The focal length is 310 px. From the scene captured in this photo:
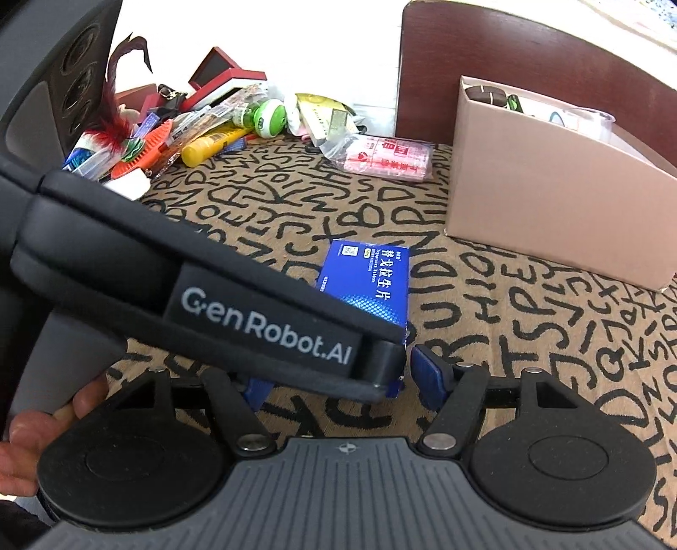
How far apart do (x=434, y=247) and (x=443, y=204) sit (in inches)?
3.09

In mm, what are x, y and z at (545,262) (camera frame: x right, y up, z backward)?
(176, 13, -243)

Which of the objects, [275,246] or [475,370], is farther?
[275,246]

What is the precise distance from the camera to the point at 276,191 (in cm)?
32.1

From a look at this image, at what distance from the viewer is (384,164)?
336mm

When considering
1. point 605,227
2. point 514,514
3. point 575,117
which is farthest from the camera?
point 575,117

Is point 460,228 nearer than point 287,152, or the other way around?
point 460,228

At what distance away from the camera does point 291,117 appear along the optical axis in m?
0.421

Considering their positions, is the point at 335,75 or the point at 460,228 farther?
the point at 335,75

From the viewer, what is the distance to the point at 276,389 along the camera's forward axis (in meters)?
0.154

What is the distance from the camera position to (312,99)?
434 millimetres

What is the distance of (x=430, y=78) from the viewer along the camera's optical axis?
421 mm

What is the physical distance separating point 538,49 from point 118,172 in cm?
63.6

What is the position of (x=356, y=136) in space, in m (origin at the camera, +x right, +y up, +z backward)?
(0.010, 0.175, -0.369)

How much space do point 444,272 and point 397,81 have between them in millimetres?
391

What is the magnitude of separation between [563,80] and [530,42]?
0.264 feet

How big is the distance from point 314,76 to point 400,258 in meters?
0.454

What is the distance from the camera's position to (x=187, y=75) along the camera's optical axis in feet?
1.698

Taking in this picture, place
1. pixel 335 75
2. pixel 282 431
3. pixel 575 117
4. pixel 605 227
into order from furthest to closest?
pixel 335 75 > pixel 575 117 > pixel 605 227 > pixel 282 431

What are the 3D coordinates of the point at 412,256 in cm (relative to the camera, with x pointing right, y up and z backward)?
(5.0, 1.6, -24.4)

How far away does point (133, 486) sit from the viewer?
36 millimetres

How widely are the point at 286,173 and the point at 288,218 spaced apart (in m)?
0.102

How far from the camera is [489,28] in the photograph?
13.15 inches
